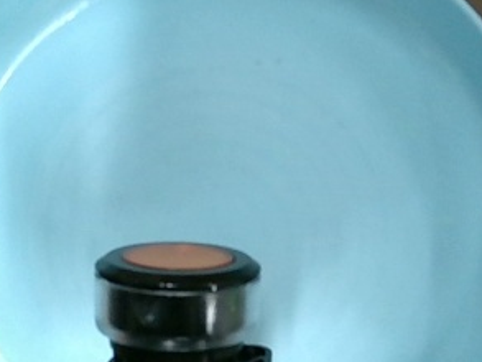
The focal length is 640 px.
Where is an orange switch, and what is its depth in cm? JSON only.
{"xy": [176, 300], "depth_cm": 12.3}
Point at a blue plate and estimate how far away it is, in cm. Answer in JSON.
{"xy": [361, 102], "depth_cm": 17.9}
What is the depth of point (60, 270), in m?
0.19
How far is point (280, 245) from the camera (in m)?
0.19
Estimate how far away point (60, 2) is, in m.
0.17
